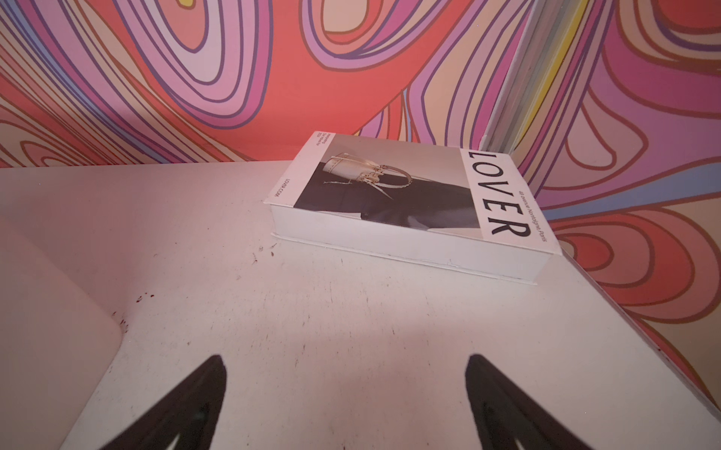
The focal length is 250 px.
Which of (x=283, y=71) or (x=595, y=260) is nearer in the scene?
(x=595, y=260)

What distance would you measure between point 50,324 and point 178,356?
7.2cm

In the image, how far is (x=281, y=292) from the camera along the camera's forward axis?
224 mm

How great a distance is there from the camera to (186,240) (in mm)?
266

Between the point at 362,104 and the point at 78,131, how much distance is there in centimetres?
43.2

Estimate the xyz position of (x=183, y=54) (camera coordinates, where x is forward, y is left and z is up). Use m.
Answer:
(0.342, 0.223, 0.215)

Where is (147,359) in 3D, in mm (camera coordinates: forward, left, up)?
(182, 145, -91)

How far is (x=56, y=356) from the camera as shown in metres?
0.15

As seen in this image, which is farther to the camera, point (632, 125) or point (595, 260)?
point (595, 260)

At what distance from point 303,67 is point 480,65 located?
0.863ft

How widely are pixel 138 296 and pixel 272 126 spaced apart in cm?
28.2

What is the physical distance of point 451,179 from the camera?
11.37 inches

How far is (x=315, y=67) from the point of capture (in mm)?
362

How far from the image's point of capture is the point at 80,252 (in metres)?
0.25

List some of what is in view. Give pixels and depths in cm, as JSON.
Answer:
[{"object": "book", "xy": [409, 195], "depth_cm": 26.4}]

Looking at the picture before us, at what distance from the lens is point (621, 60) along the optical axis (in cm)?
25.1

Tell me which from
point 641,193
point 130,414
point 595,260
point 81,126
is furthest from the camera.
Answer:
point 81,126

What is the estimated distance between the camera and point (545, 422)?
6.4 centimetres
